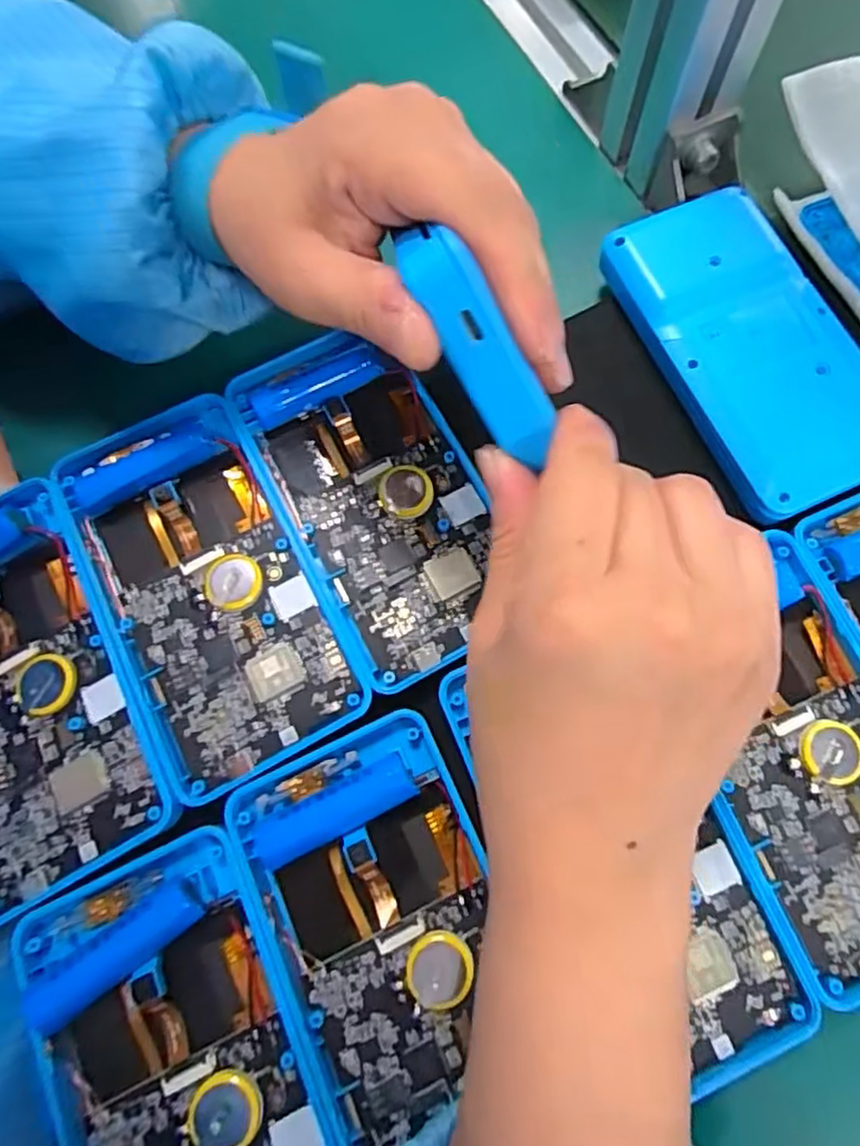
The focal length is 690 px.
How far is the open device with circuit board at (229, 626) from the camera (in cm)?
25.0
